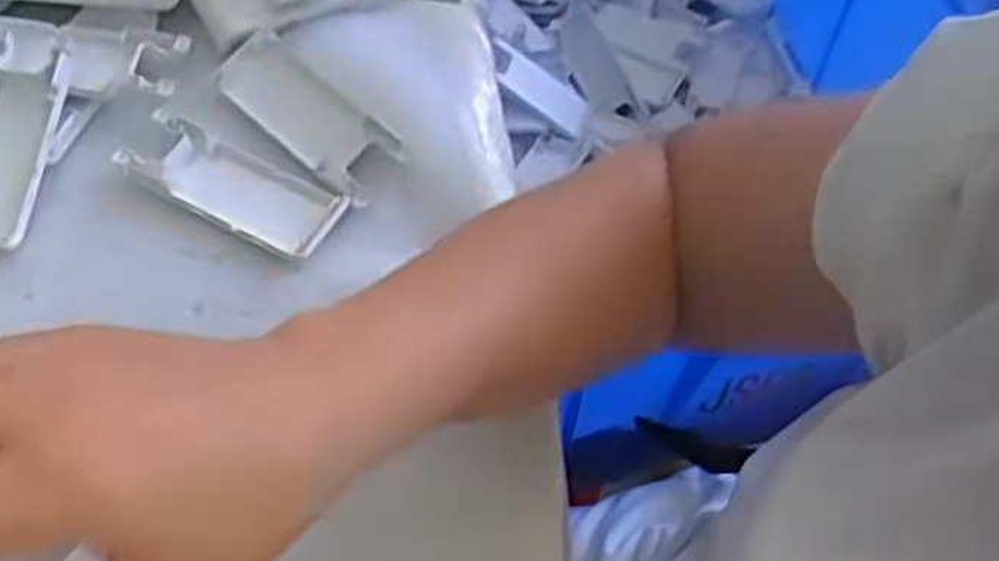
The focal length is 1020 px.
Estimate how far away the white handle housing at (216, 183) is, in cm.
47.3
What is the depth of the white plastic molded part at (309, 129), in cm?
48.9
